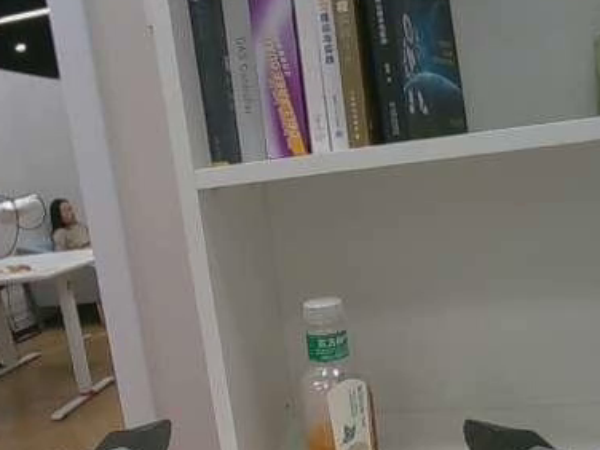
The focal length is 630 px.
(1) What is the distance between the camera and the point at [292, 406]?
[A] 78.4 centimeters [B] 158.2 centimeters
Solution: [A]
(2) Estimate the distance from the camera to the point at [525, 406].
[A] 78.0 centimeters [B] 39.6 centimeters
Solution: [A]
(3) Which of the two, the point at [549, 296] or the point at [321, 353], is further from the camera?
[A] the point at [321, 353] [B] the point at [549, 296]
Solution: [B]
(4) Length of the straight line joining the point at [525, 406] and the point at [477, 29]?
[A] 105.6 centimeters [B] 30.3 centimeters [C] 69.7 centimeters [D] 46.0 centimeters
Solution: [D]
(5) Need depth of the point at [578, 257] from the camera.
[A] 162.7 centimeters [B] 75.1 centimeters [C] 352.6 centimeters
Solution: [B]
(6) Work out how far the point at [227, 19] is from the camera's viewpoint.
[A] 63.8 centimeters [B] 25.1 centimeters [C] 101.7 centimeters [D] 40.0 centimeters
Solution: [A]
(7) How far does the point at [227, 19] sit from the point at [549, 296]?
[A] 11.0 centimeters [B] 23.2 centimeters [C] 48.8 centimeters [D] 102.9 centimeters
Solution: [C]
(8) Please determine how far apart the point at [321, 353] and the point at [578, 257] are.
[A] 36.3 centimeters [B] 8.6 centimeters [C] 17.7 centimeters
Solution: [A]
